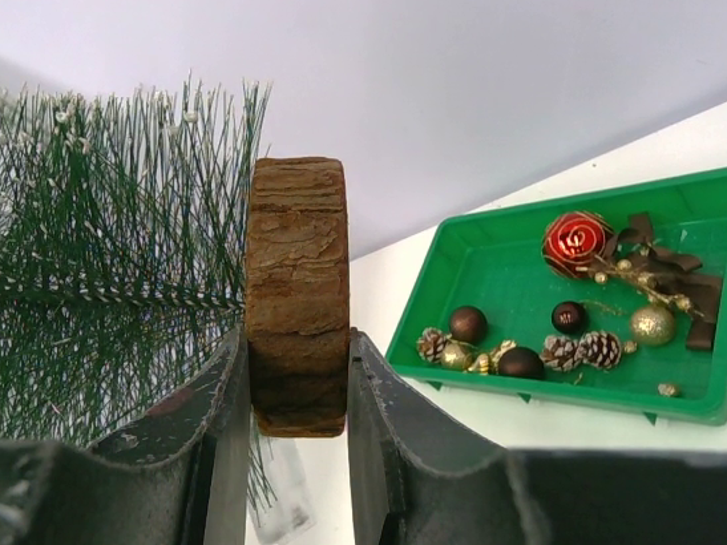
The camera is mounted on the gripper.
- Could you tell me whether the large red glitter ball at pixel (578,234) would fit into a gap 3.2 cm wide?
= No
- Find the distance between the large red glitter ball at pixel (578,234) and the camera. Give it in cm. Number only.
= 56
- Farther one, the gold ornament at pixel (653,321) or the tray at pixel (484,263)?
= tray
